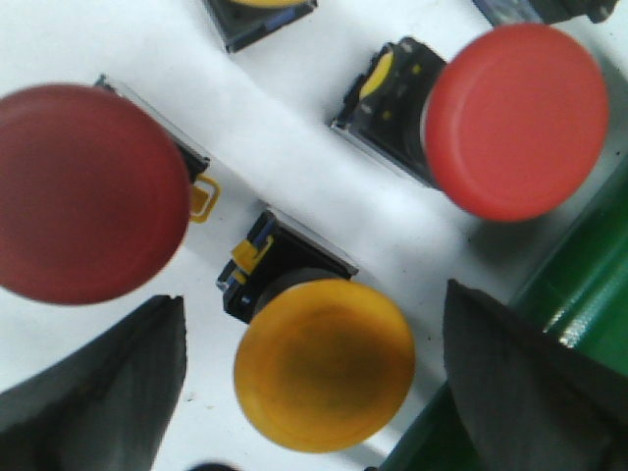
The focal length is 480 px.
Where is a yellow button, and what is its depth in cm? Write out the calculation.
Location: (324, 373)
Edges: (235, 366), (413, 366)
Size in the image = 413 - 235 = 178 px
Actual size ≈ 3.7 cm
Depth = focal length × actual size / size in the image = 480 × 3.7 / 178 = 10.0 cm
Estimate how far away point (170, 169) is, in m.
0.083
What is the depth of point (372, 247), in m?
0.176
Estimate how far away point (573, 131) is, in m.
0.096
